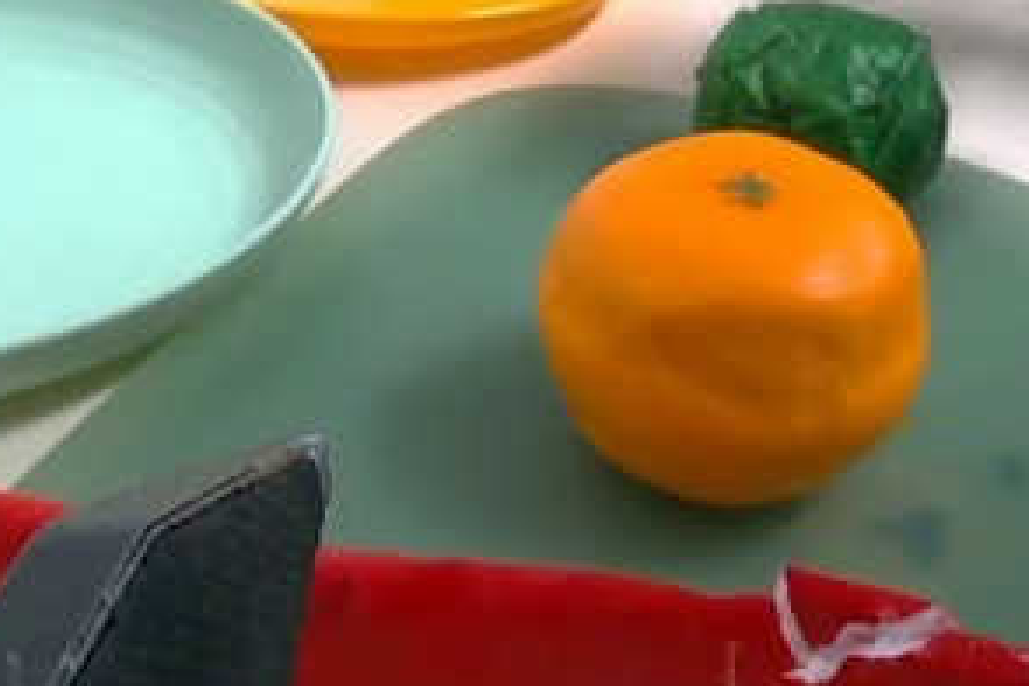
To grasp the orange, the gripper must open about 6.9 centimetres.
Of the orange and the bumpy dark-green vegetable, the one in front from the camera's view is the orange.
